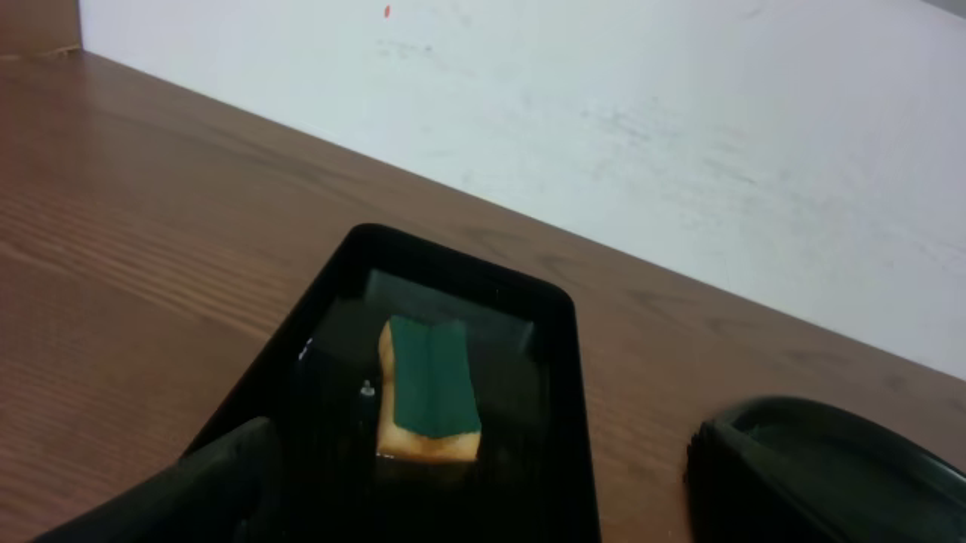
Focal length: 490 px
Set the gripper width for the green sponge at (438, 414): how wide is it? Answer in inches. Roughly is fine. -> 2 in
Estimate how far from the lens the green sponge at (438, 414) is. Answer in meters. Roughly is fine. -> 0.28 m
